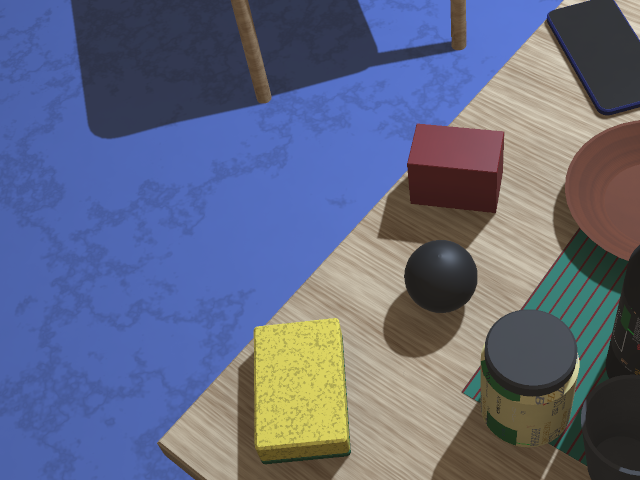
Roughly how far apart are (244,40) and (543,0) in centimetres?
60.2

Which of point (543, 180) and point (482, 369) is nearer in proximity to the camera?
point (482, 369)

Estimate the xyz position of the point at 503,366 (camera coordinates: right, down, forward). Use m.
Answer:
(0.127, 0.087, 0.673)

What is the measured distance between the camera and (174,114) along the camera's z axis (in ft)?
6.006

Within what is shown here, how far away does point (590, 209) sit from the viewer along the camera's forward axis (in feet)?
2.771

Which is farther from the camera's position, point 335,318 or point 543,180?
point 543,180

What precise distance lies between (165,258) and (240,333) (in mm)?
206

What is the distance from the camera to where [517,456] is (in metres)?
0.739

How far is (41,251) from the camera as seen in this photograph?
1.684 m

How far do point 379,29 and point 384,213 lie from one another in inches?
42.36

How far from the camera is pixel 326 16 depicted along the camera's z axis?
193.1 cm

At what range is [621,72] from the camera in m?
0.936

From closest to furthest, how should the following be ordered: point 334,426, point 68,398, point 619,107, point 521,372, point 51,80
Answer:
point 521,372
point 334,426
point 619,107
point 68,398
point 51,80

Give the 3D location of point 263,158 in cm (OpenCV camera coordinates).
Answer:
(-10.1, -14.5, 174.0)

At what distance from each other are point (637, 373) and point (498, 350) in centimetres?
11.8

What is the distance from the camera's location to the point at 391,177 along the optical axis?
5.503 feet

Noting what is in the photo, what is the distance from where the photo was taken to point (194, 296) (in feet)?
5.212
